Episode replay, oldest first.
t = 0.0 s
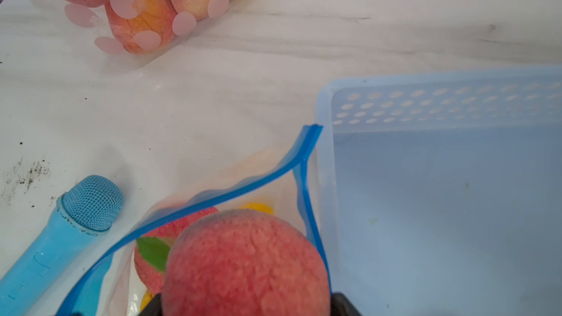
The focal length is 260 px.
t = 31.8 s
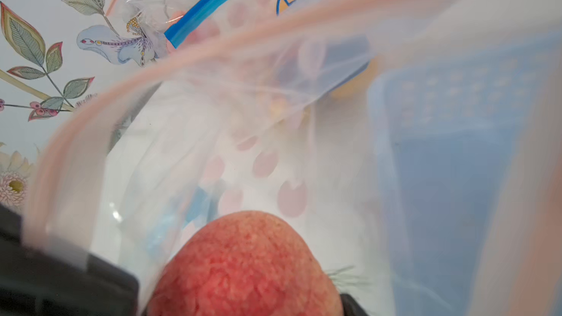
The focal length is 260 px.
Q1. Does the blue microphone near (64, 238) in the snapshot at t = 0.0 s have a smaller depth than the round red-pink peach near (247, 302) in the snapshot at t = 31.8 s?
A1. No

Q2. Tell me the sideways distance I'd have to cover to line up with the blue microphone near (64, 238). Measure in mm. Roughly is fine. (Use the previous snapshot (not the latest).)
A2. Left by 152 mm

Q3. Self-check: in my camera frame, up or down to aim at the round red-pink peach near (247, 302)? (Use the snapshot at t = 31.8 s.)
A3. Up

